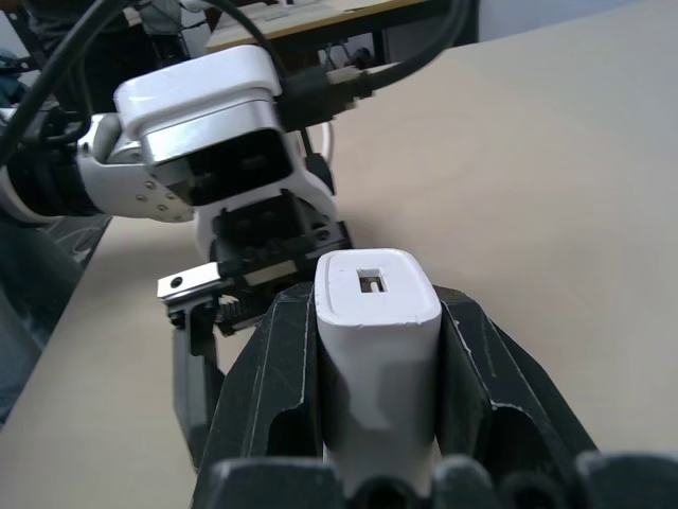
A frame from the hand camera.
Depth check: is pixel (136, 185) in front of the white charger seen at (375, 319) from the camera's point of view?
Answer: No.
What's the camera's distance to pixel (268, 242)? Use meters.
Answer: 0.152 meters.
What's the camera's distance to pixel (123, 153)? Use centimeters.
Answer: 22.5 centimeters.
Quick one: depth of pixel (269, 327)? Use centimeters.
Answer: 7.3 centimeters.
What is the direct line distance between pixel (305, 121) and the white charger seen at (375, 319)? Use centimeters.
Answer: 9.1 centimeters.
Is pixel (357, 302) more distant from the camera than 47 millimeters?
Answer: Yes.
